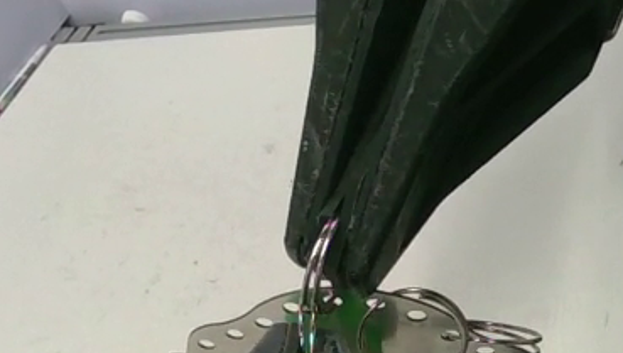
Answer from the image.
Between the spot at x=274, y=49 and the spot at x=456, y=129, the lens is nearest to the spot at x=456, y=129.
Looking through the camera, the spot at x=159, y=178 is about 695 mm away.
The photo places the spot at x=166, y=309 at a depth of 575 mm.
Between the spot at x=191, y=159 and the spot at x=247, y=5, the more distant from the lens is the spot at x=247, y=5.
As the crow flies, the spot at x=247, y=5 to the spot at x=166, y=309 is 447 mm.
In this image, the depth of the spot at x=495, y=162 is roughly 570 mm.
